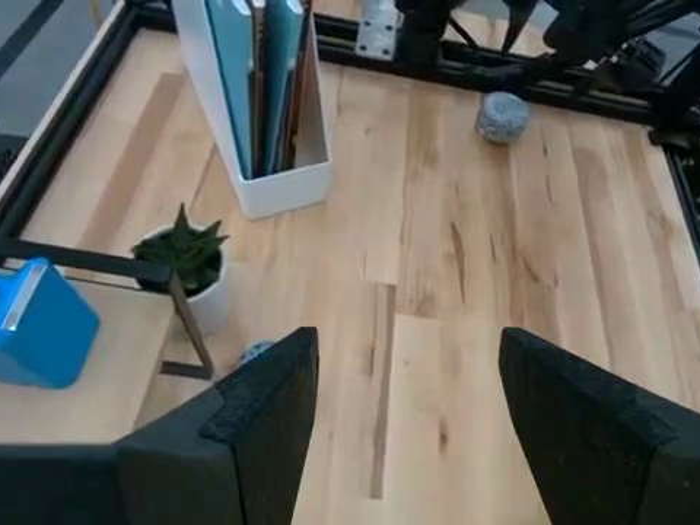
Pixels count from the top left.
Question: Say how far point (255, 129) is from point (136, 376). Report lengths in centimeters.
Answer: 22.7

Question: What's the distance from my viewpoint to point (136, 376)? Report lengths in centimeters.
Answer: 25.9

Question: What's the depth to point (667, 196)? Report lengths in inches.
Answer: 23.2

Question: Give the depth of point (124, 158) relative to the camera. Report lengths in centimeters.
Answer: 51.5

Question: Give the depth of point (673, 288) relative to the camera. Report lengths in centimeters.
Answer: 51.6

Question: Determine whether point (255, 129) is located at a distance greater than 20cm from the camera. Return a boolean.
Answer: true

